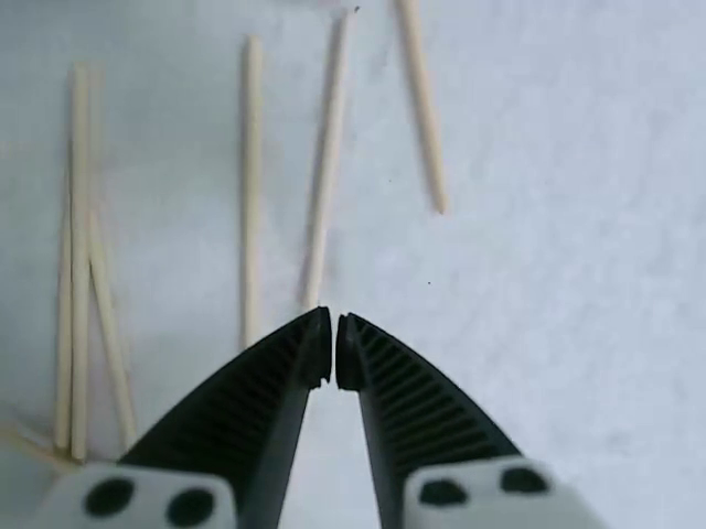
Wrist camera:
The depth of the chopsticks at (329, 153) is 18 cm.
The distance from the camera to the point at (554, 309) is 19 cm.
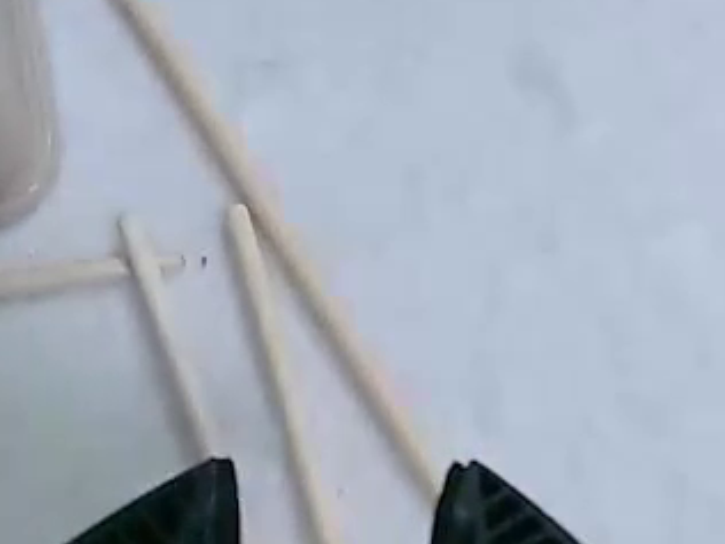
The depth of the point at (691, 506) is 20 cm.
The distance from the camera to the point at (411, 542) is 20 cm.
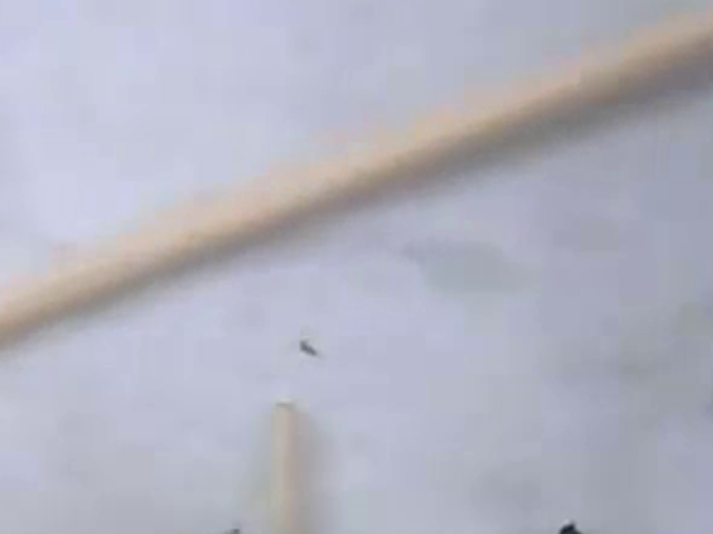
The depth of the point at (303, 370) is 13 cm.
The distance from the camera to the point at (366, 47) is 12 cm.
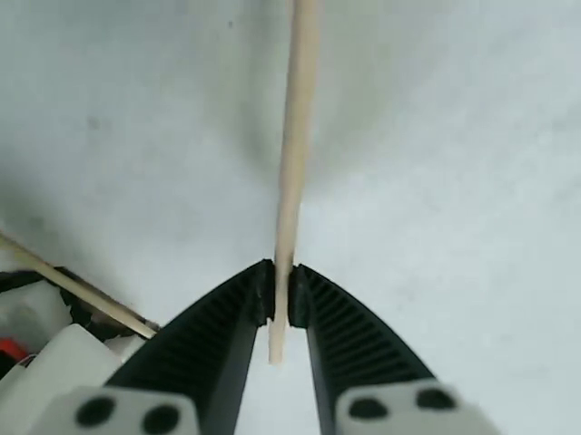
The depth of the chopstick at (292, 162) is 13 cm.
The distance from the camera to the point at (406, 301) is 18 cm.
